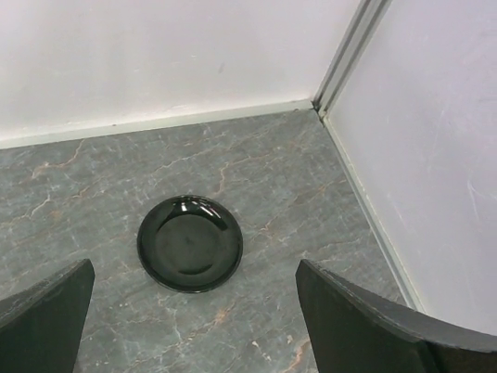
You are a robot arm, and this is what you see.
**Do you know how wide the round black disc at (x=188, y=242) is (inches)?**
5.9 inches.

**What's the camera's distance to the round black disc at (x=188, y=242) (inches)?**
20.9 inches.

